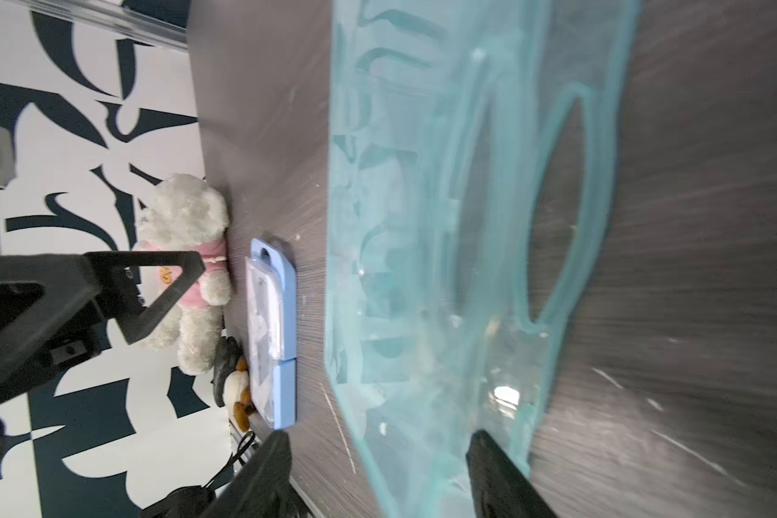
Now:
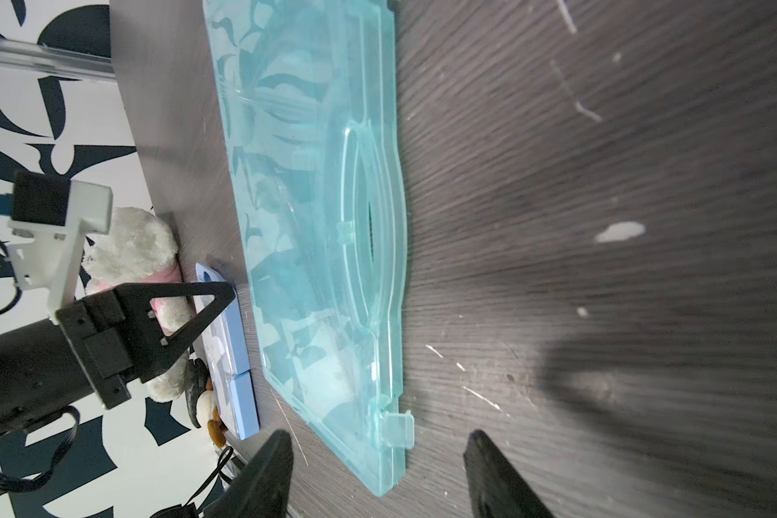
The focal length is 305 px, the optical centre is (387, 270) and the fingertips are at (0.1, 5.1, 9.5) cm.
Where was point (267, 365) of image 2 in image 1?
[328, 356]
